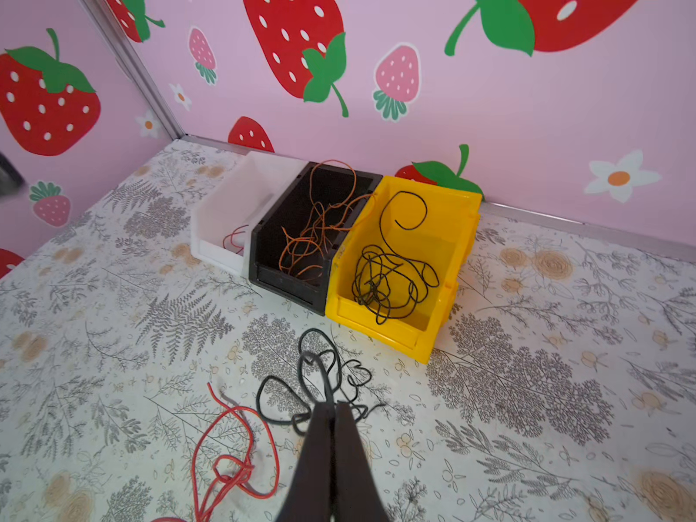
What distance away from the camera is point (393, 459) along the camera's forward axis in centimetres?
27.6

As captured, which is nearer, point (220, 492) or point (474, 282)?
point (220, 492)

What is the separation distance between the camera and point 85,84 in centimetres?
60.1

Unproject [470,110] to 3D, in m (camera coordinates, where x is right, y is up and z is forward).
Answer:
(0.156, 0.181, 0.381)

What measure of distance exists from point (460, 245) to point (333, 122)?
323 mm

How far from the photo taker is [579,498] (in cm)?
24.4

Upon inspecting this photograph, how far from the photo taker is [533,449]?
26.5 centimetres

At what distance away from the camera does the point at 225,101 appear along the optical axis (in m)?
0.610

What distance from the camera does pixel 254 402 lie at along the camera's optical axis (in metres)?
0.324

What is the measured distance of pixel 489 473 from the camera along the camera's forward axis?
10.26 inches

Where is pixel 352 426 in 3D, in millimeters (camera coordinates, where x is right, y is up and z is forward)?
(1, -43, 82)

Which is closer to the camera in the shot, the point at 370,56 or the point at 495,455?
the point at 495,455

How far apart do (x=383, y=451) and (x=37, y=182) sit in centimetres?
82.1

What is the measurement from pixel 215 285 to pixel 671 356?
1.711ft

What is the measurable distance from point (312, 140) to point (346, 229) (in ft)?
0.977

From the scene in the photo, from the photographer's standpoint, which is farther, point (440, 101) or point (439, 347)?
point (440, 101)

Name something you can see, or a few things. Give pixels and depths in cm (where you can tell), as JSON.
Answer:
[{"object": "white bin", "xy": [236, 193], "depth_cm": 46.7}, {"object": "black bin", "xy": [286, 280], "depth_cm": 35.9}, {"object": "yellow bin", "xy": [381, 325], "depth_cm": 31.0}, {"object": "thin black cable", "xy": [318, 383]}]

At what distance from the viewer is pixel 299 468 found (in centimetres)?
6.8
